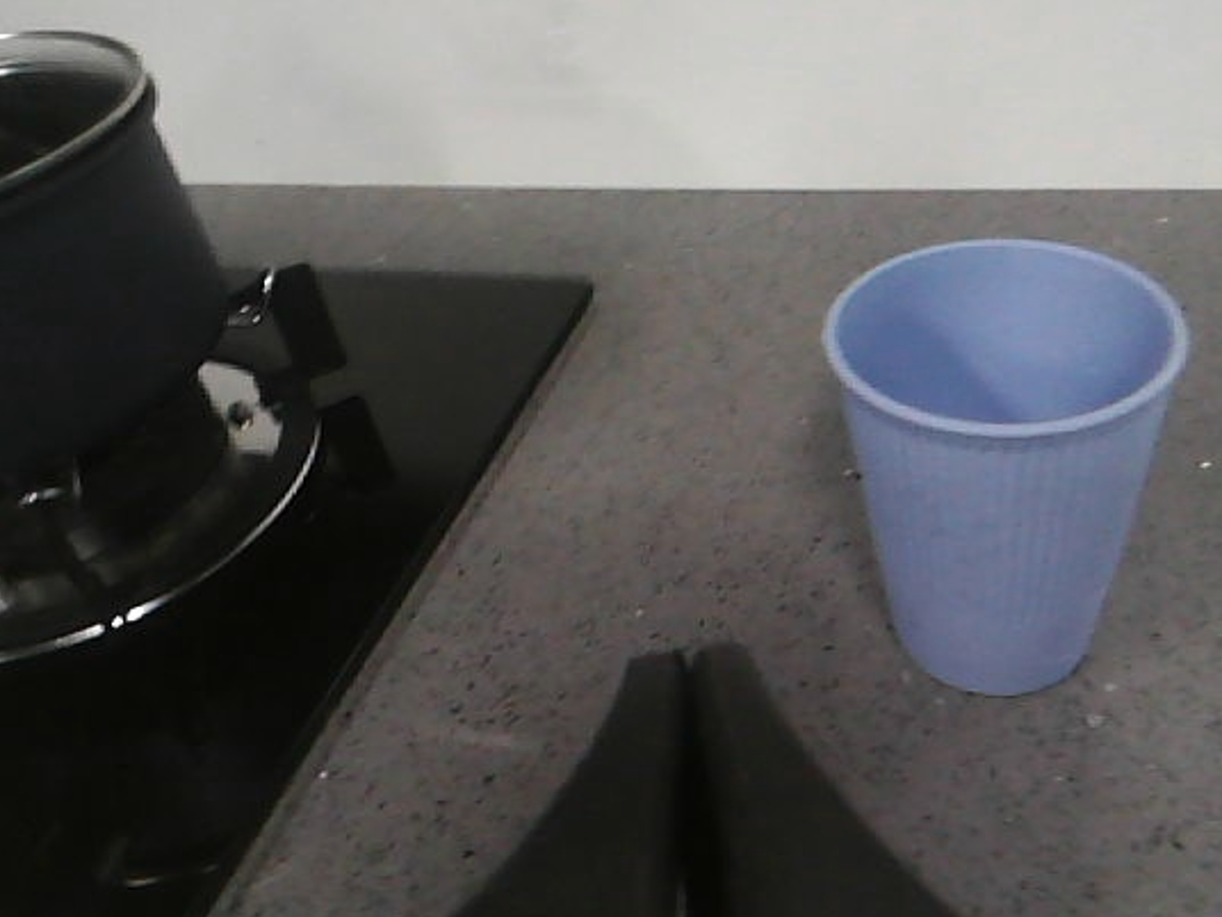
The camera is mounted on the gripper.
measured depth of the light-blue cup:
24.2 cm
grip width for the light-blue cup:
7.6 cm
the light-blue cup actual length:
11.6 cm
